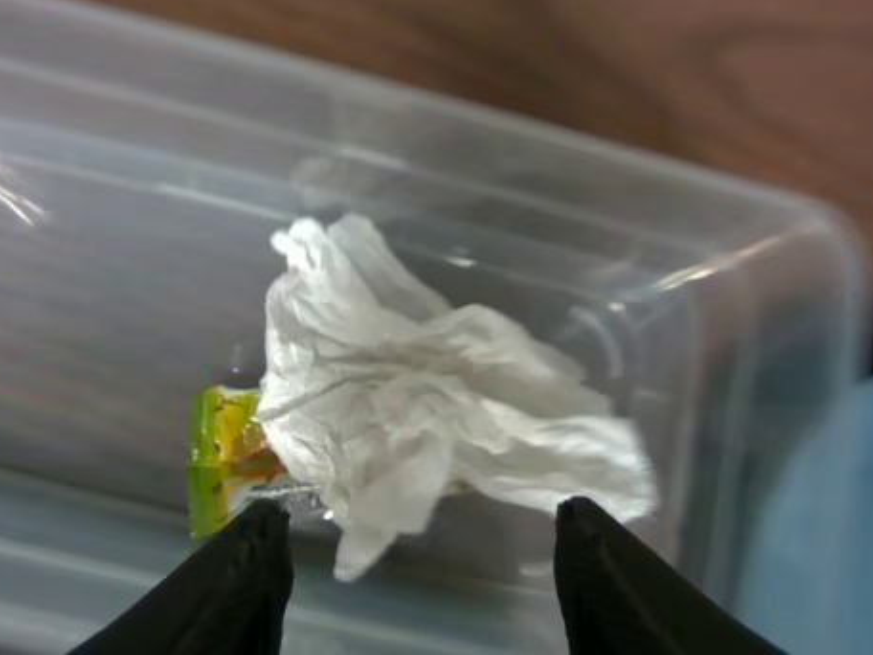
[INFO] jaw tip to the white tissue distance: 94 mm.
